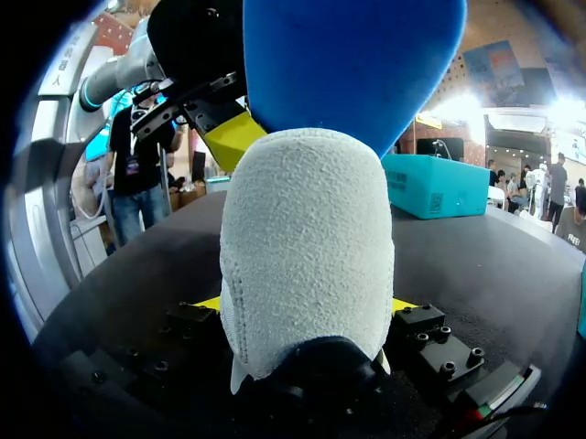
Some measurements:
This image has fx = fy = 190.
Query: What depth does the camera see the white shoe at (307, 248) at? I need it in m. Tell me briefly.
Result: Roughly 0.056 m from the viewpoint.
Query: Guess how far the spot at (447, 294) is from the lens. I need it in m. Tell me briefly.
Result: It's 0.150 m away.
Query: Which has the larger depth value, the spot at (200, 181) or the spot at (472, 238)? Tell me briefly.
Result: the spot at (200, 181)
